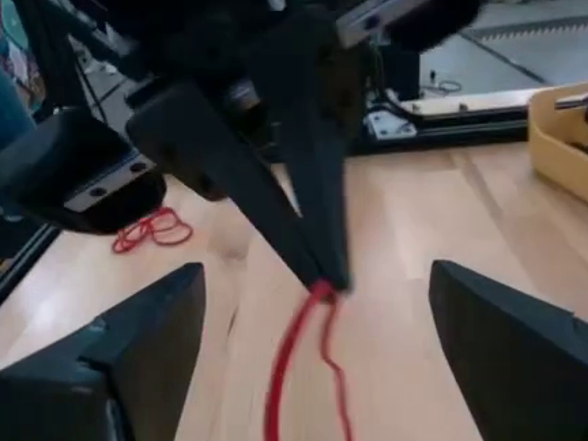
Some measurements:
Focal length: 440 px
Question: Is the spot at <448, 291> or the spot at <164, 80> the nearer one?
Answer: The spot at <448, 291> is the nearer one.

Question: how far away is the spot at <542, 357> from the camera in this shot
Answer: The spot at <542, 357> sits about 70 mm away.

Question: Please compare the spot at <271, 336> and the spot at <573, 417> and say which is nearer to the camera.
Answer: The spot at <573, 417>.

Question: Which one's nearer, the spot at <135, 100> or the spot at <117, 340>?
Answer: The spot at <117, 340>, by the look of it.

